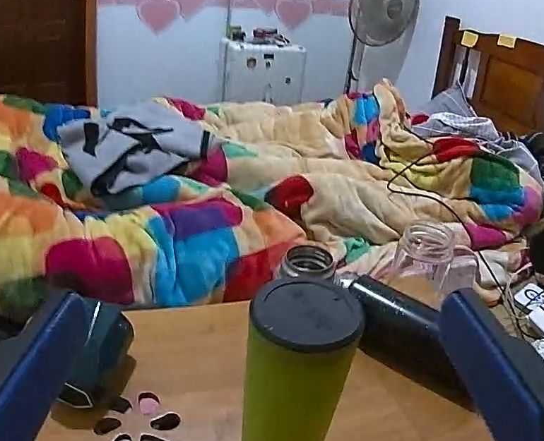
- Looking at this photo, what's the depth of pixel (334, 319)? I need it in centimeters.
- 23.8 cm.
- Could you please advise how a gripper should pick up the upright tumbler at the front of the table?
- Please grip it gently around the middle of its body and keep it upright in case it holds liquid.
- Which is closer to where the photo was taken from, pixel (473, 228) or the green cup at (297, 387)?
- The green cup at (297, 387).
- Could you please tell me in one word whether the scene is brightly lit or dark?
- Bright
- Distance, the green cup at (297, 387) to pixel (143, 333)? I need it in centimeters.
- 27.0 cm.
- Is it pixel (470, 372) or pixel (2, 260) that's closer to the camera?
- Pixel (470, 372).
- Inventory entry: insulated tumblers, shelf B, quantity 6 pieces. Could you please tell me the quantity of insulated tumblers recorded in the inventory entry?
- The recorded quantity is 6 pieces.
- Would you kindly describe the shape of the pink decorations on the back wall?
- They are heart-shaped.
